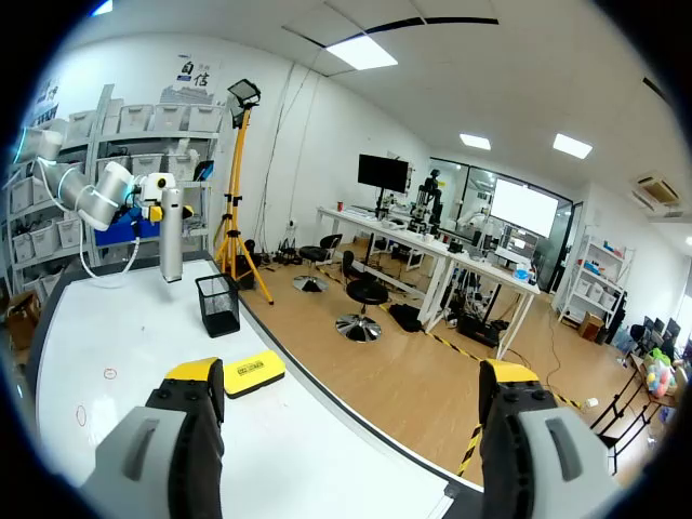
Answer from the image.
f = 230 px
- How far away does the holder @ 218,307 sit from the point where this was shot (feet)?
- It's roughly 1.2 feet from the lens.
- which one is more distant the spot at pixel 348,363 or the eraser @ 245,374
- Looks like the spot at pixel 348,363.
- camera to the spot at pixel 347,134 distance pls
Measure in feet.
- 10.3 feet, roughly.
